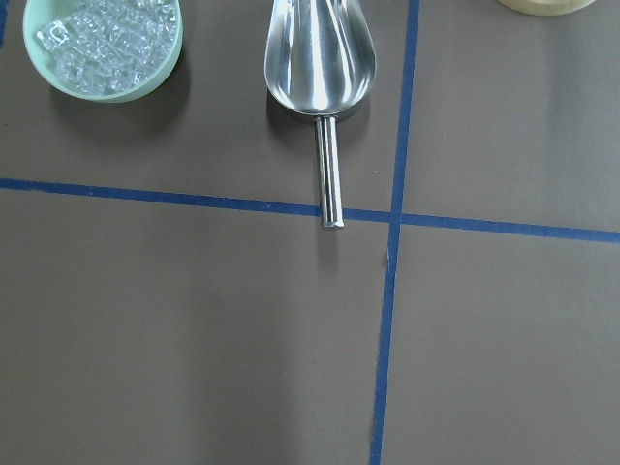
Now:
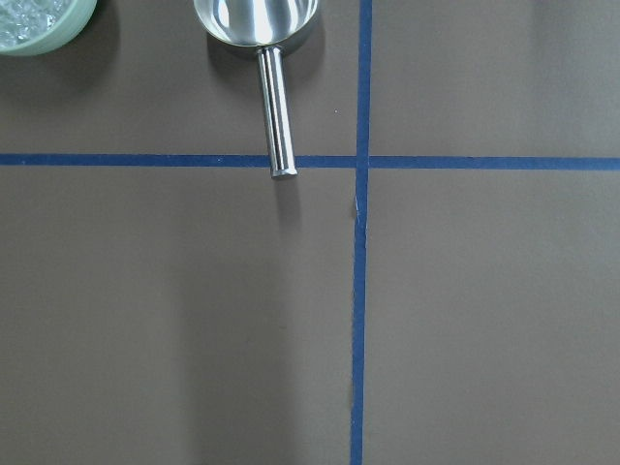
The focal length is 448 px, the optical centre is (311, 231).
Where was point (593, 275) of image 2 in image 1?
[593, 334]
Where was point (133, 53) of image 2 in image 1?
[200, 107]
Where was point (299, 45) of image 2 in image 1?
[351, 115]
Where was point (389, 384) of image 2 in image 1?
[407, 421]
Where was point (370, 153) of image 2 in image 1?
[403, 211]
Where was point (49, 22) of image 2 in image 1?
[136, 77]
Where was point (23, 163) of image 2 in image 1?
[90, 194]
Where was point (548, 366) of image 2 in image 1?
[551, 414]
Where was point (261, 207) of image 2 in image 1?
[302, 251]
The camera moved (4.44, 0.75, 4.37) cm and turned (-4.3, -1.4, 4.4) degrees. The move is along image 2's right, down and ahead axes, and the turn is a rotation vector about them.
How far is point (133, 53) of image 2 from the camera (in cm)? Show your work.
Same point in image 1: (200, 107)
Lens distortion: small
Corrected for the turn = (200, 107) rotated by (4.3, 1.4, -4.4) degrees = (198, 80)
Shift in x = 198 - 133 = 65 px
Pixels from centre = 198 - 311 = -113 px
Depth = (focal length · move right - pixels from centre · move ahead) / shift = (448 · 4.44 - (-113) · 4.37) / 65 = (1989.12 - (-493.81)) / 65 = 2482.93 / 65 = 38.2 cm
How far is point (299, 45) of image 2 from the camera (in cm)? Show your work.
Same point in image 1: (351, 115)
Lens distortion: small
Corrected for the turn = (351, 115) rotated by (4.3, 1.4, -4.4) degrees = (353, 75)
Shift in x = 353 - 299 = 54 px
Pixels from centre = 353 - 311 = 42 px
Depth = (focal length · move right - pixels from centre · move ahead) / shift = (448 · 4.44 - 42 · 4.37) / 54 = (1989.12 - 183.54) / 54 = 1805.58 / 54 = 33.4 cm
